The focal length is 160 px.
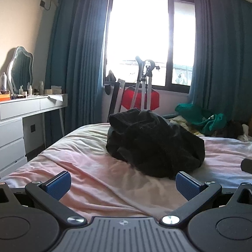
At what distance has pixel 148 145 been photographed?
0.490m

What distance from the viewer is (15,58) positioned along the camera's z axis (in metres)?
1.347

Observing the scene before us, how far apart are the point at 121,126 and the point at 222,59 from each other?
6.023 ft

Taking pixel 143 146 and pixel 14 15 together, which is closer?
pixel 143 146

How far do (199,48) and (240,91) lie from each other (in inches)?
29.77

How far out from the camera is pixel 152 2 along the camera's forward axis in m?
1.846

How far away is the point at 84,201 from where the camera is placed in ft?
1.010

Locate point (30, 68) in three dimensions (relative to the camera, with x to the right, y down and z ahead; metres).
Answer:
(-1.131, -0.708, 1.627)

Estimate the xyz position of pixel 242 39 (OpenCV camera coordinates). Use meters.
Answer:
(1.545, -1.169, 1.519)

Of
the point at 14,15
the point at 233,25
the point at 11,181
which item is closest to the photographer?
the point at 11,181

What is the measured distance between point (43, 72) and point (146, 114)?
6.531 feet

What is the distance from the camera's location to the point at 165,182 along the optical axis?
0.429 m

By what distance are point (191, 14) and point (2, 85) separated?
2.448m

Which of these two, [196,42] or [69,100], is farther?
[69,100]

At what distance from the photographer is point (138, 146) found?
0.500m

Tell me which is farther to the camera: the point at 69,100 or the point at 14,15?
the point at 69,100

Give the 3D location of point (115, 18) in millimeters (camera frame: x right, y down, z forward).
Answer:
(-147, -1560, 1983)

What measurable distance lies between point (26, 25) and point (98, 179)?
2.011 m

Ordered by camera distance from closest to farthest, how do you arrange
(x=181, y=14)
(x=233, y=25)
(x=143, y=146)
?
(x=143, y=146)
(x=233, y=25)
(x=181, y=14)

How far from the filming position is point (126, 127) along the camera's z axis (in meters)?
0.534

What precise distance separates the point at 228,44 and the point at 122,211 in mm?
2200

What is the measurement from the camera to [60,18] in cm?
186.3

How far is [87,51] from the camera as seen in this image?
6.287 ft
